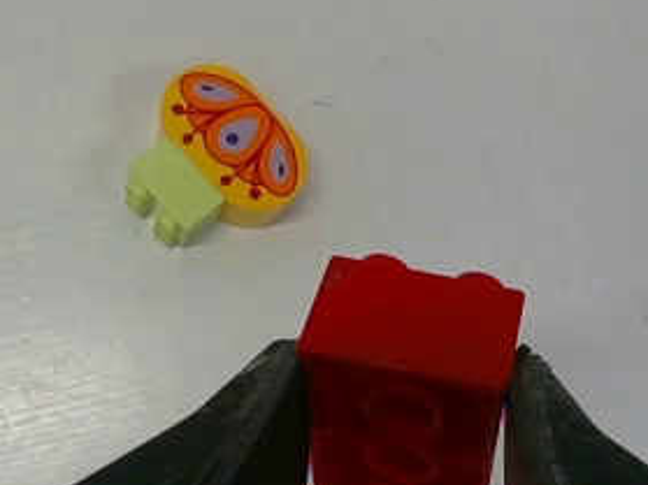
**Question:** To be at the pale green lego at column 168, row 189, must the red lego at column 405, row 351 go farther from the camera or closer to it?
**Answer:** farther

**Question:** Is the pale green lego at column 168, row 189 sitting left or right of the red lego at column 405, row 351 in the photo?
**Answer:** left

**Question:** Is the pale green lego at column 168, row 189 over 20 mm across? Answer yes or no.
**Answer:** yes

